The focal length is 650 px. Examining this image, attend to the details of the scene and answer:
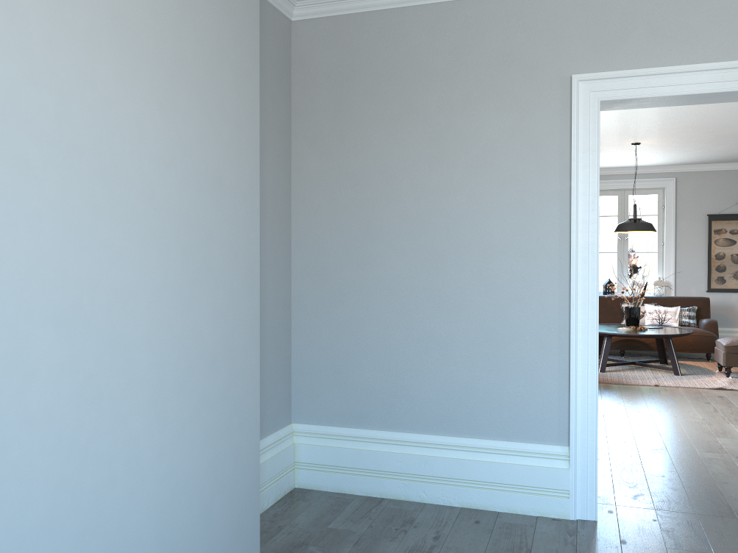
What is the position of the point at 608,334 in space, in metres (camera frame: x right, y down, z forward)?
(2.76, 0.67, 7.52)

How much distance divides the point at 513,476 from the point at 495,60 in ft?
7.00

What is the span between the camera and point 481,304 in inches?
134

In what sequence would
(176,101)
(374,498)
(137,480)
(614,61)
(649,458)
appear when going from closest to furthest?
(137,480) → (176,101) → (614,61) → (374,498) → (649,458)

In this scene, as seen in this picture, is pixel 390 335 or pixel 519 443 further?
pixel 390 335

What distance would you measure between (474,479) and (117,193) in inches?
92.1

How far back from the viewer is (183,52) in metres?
2.24

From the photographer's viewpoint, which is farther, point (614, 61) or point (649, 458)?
point (649, 458)

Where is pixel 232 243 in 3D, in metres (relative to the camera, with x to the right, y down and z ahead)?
(-0.54, -0.13, 2.56)

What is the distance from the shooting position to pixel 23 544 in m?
1.62

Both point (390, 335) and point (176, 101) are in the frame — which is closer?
point (176, 101)

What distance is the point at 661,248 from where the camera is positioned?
32.1 ft

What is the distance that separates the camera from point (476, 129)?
3.39 meters

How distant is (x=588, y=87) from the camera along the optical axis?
3198 mm

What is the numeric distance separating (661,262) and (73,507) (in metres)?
9.59

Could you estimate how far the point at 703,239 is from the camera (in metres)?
9.57

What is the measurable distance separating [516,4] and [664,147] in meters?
5.65

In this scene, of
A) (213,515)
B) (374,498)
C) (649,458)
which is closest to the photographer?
(213,515)

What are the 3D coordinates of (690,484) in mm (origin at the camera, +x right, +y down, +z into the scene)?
(1854, 1199, 3768)

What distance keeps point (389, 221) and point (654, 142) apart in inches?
219

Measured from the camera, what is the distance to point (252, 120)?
271 cm

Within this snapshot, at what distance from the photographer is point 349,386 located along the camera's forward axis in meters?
3.64

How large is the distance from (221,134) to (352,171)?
1.22 m
